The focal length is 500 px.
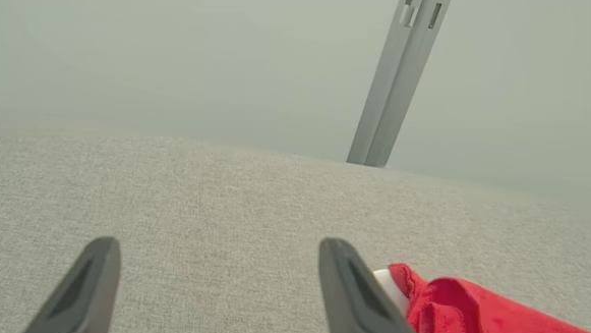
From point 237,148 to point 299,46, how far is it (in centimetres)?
29.7

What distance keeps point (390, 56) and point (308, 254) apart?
1.580 feet

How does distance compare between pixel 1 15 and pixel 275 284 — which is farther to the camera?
pixel 1 15

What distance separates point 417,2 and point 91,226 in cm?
56.9

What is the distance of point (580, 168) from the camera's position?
2.817 feet

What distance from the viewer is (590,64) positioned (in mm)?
780

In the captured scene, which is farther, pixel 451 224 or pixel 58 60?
pixel 58 60

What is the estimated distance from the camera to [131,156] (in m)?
0.39

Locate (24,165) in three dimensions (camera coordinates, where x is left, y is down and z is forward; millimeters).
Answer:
(197, -3, 337)

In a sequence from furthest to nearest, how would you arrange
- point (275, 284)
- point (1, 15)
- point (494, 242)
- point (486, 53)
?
point (486, 53) → point (1, 15) → point (494, 242) → point (275, 284)

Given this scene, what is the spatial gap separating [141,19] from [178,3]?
54 mm

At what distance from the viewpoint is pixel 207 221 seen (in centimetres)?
32.7

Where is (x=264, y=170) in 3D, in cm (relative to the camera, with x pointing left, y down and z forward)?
(2.6, 0.4, 42.4)

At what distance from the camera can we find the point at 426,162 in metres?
0.82

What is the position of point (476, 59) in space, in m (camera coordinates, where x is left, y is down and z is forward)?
(-0.245, -0.144, 0.758)

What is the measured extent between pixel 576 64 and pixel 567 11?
80mm

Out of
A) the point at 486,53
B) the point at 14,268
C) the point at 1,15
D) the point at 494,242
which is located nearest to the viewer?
the point at 14,268

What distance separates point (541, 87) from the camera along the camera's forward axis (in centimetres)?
78.8

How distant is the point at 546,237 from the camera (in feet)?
1.44

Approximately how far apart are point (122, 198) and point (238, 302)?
120mm

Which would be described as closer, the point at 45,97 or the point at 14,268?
the point at 14,268

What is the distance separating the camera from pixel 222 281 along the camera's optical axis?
27.7 cm

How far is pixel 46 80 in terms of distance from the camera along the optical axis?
2.235 feet
